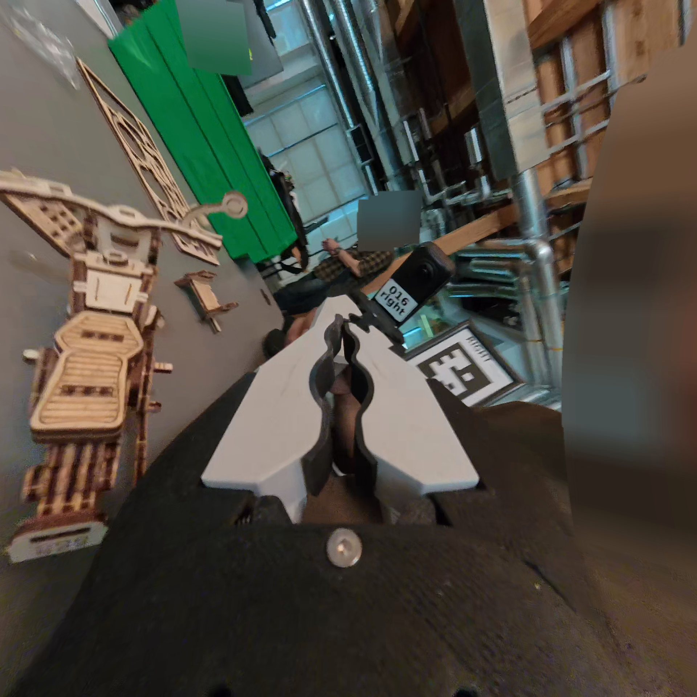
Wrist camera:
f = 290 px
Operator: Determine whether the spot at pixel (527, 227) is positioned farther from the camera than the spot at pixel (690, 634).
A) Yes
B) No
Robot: A) Yes
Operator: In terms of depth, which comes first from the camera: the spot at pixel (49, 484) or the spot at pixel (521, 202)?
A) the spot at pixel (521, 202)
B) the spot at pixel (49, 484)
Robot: B) the spot at pixel (49, 484)
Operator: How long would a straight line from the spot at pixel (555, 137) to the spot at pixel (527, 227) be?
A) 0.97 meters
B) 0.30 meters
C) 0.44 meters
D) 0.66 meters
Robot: A) 0.97 meters
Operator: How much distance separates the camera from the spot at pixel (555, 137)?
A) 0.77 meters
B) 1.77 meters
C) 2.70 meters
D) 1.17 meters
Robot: C) 2.70 meters
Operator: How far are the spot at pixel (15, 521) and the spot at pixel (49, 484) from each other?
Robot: 0.03 meters.
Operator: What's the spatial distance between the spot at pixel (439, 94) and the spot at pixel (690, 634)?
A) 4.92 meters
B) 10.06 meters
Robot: A) 4.92 meters
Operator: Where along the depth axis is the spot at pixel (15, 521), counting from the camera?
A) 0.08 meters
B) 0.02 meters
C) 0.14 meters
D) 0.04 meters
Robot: A) 0.08 meters
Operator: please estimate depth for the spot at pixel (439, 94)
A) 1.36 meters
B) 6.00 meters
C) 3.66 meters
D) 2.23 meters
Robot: C) 3.66 meters
